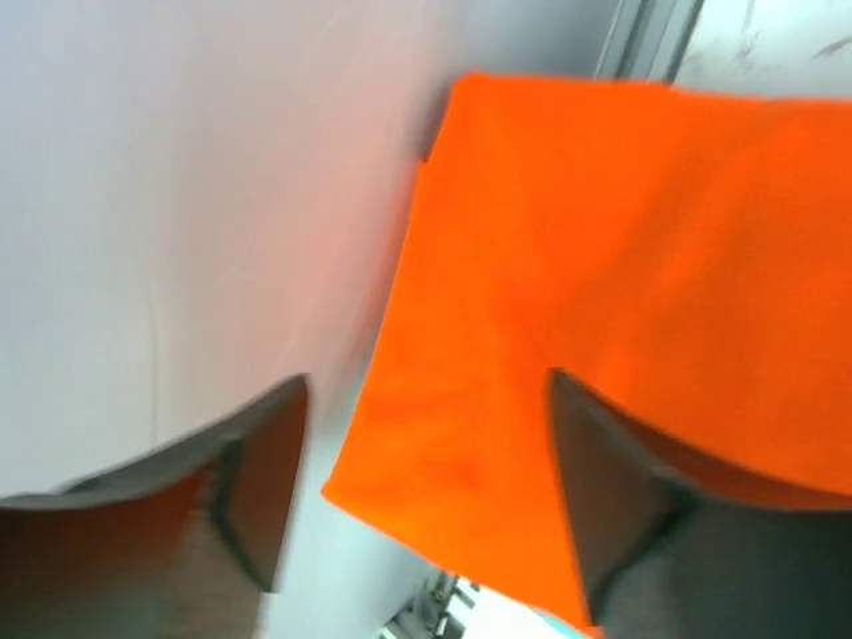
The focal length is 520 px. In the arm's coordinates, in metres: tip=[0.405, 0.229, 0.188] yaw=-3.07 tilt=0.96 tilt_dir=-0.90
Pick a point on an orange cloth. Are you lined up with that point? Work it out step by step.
Orange cloth: pixel (640, 238)
Where the gripper would land, going straight down: (531, 353)
Gap right in the image ≈ 0.034 m
Gap up in the image ≈ 0.042 m
Image right, in the arm's axes = (cos(yaw), sin(yaw)) = (cos(-3.07), sin(-3.07)) = (-0.997, -0.072)
Image up, in the arm's axes = (-sin(yaw), cos(yaw)) = (0.072, -0.997)
Move = gap right × image right + gap up × image up = 0.034 × (-0.997, -0.072) + 0.042 × (0.072, -0.997) = (-0.031, -0.044) m
Target = tip + move = (0.405, 0.229) + (-0.031, -0.044) = (0.374, 0.185) m
Distance to move = √((-0.031)² + (-0.044)²) = 0.054 m
Lined up (within 0.02 m)? 0.054 ≥ 0.02, so no
